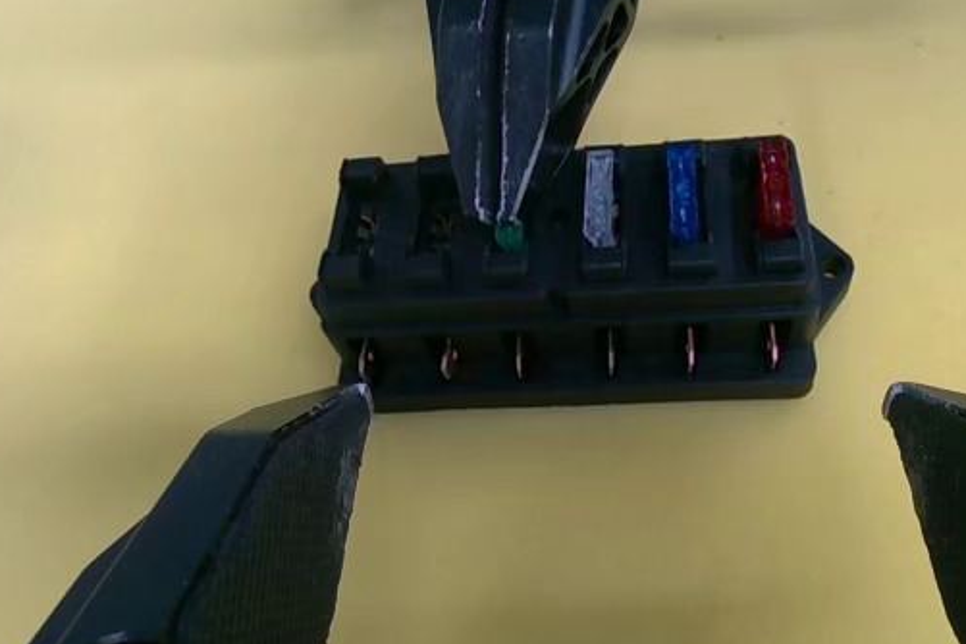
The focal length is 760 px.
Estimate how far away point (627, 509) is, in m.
0.140
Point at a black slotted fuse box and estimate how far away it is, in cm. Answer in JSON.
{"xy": [668, 274], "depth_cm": 13.3}
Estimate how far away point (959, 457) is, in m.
0.083
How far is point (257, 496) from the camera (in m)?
0.068
